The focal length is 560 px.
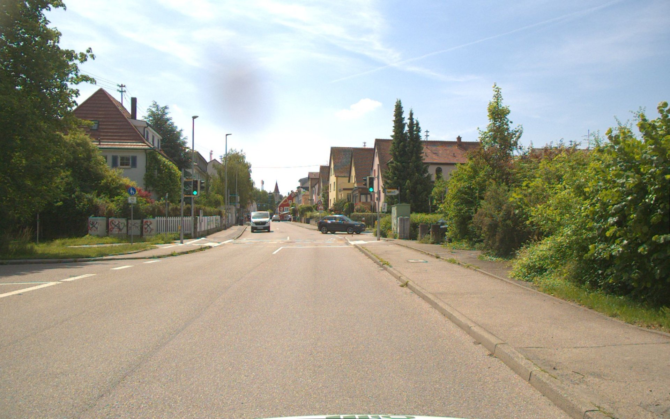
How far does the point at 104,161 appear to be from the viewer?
45.9m

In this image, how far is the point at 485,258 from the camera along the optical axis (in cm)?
1556

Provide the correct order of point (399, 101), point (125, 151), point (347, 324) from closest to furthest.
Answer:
point (347, 324), point (125, 151), point (399, 101)

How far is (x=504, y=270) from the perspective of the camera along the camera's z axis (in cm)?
1307

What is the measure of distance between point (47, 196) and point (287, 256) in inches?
360

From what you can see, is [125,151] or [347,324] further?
[125,151]

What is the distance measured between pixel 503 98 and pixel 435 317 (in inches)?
760

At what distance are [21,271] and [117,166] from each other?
121 ft

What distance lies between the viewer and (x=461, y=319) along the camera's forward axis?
301 inches

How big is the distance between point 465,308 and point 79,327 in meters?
5.44

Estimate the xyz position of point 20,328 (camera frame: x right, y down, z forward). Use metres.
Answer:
(-4.34, 1.58, 7.65)

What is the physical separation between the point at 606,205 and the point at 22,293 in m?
10.7

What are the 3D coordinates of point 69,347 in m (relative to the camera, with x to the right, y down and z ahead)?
(-3.08, 1.53, 6.40)

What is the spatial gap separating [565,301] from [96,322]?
7.00 meters

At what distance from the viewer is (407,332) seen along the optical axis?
713 cm

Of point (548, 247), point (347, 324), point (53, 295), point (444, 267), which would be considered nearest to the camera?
point (347, 324)

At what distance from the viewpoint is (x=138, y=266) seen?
1719cm

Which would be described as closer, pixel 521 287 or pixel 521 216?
pixel 521 287

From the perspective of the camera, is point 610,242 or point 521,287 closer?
point 610,242

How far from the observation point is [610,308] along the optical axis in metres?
7.94

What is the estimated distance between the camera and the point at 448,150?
74229 mm

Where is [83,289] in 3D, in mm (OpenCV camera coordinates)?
(-5162, 1605, 11326)

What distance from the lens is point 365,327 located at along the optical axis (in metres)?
7.52
